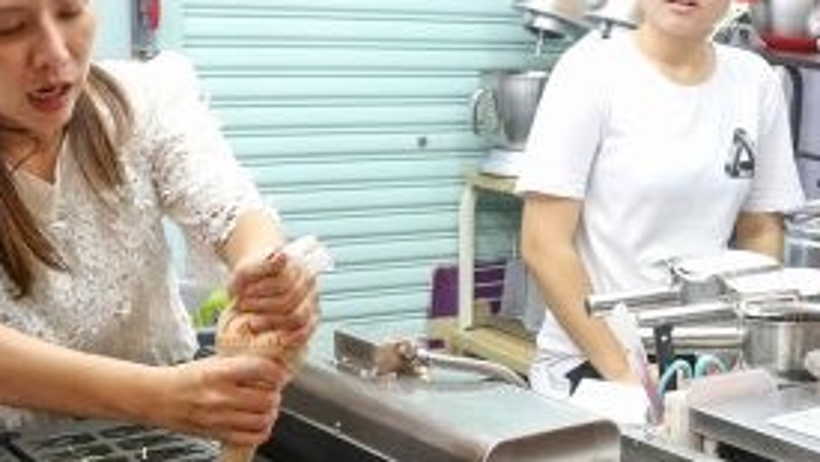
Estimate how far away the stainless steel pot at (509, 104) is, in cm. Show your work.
Endpoints: (509, 68), (509, 149)
Real span ≈ 29.7 cm
Apparent span = 149 - 68 = 81 px
Focal length ≈ 1420 px
Distance from the camera = focal length × real span / apparent span = 1420 × 29.7 / 81 = 520.7 cm
